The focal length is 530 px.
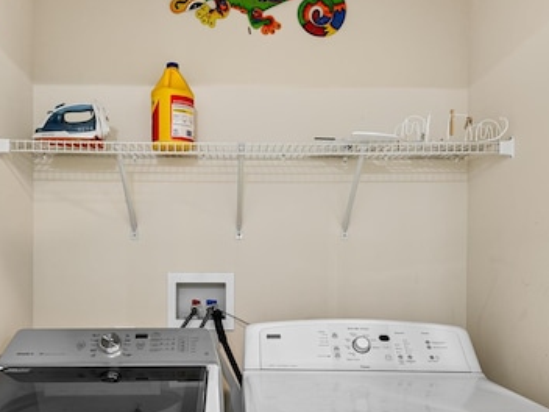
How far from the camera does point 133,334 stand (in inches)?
66.7

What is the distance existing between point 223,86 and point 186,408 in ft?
4.21

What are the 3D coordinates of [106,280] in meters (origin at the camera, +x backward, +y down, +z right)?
(-2.00, 0.29, -0.65)

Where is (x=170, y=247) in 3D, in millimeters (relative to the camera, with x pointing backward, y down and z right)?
(-2029, 164, -407)

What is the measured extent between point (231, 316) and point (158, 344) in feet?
1.31

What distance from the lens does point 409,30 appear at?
7.16 ft

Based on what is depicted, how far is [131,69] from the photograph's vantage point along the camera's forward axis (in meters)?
2.07

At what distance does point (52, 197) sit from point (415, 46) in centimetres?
153

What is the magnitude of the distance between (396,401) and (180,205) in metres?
1.10

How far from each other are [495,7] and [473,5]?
0.65 ft

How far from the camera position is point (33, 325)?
6.41 feet

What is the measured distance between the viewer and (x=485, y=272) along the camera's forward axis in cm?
196

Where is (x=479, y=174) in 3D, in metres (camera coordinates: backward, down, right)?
(-2.04, -0.11, 0.75)

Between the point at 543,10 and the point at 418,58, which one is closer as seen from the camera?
the point at 543,10

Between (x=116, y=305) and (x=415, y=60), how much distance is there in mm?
1506

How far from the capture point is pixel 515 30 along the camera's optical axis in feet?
6.00

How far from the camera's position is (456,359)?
68.4 inches

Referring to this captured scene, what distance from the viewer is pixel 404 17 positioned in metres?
2.18

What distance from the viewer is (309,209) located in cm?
209

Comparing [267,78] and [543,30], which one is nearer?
[543,30]
